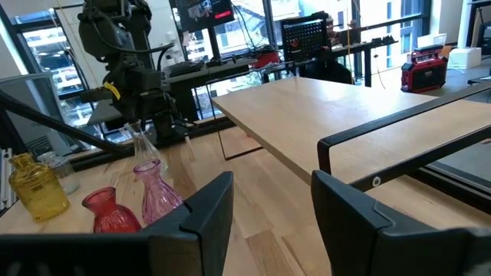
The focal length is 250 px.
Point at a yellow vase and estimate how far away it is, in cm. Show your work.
Position in the image: (33, 180)
Opposite edges: (16, 156), (56, 215)
Size in pixels = √((56 - 16)² + (215 - 156)²) = 71 px
Real size ≈ 13.0 cm
Distance = focal length × real size / size in pixels = 250 × 13.0 / 71 = 45.8 cm
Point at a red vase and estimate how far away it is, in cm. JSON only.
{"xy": [115, 221], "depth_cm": 29.4}
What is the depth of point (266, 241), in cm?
32.4
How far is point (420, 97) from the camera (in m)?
0.283
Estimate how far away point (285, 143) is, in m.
0.239
